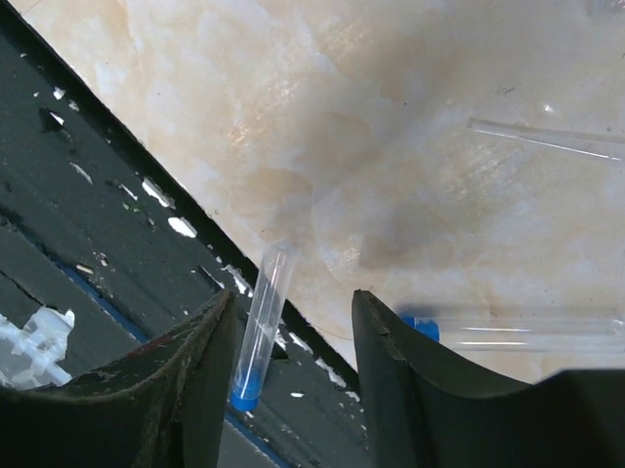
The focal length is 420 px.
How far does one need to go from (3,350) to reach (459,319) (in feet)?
0.732

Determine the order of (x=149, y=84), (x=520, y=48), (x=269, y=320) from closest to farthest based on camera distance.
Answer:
(x=520, y=48)
(x=149, y=84)
(x=269, y=320)

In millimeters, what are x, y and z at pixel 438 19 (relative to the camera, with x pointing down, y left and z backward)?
(-61, -36, -120)

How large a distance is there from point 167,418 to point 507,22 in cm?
12.9

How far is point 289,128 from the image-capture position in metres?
0.142

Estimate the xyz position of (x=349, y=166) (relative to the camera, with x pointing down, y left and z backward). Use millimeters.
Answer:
(-23, -12, -144)

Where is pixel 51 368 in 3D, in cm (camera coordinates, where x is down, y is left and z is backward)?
(6.9, 13.4, -21.2)

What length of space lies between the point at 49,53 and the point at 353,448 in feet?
0.699

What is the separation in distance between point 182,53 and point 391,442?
128 mm

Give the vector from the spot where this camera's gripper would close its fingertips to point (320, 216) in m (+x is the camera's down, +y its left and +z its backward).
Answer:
(-0.028, -0.009, -0.006)

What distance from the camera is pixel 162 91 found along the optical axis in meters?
0.144

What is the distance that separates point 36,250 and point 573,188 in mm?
208

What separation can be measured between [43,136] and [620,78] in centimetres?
19.3

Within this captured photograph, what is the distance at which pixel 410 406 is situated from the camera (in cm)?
7.2

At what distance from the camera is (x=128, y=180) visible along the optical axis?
161 millimetres

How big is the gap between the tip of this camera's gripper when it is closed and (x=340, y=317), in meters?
0.033

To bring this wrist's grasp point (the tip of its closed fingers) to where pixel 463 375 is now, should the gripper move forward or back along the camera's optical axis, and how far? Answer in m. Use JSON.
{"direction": "back", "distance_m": 0.077}

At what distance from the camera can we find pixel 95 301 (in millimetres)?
185

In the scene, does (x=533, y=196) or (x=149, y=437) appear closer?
(x=149, y=437)

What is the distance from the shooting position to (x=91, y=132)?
0.505 feet

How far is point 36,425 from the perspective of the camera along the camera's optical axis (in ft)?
0.134

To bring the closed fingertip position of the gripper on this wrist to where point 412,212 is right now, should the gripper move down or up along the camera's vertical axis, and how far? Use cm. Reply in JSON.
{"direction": "up", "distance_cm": 2.9}

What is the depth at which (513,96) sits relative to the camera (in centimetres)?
12.6

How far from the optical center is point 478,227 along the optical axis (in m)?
0.147

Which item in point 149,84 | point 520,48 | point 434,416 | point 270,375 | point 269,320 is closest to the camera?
point 434,416

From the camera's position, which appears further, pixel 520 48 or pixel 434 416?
pixel 520 48

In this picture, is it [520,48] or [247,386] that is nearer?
[520,48]
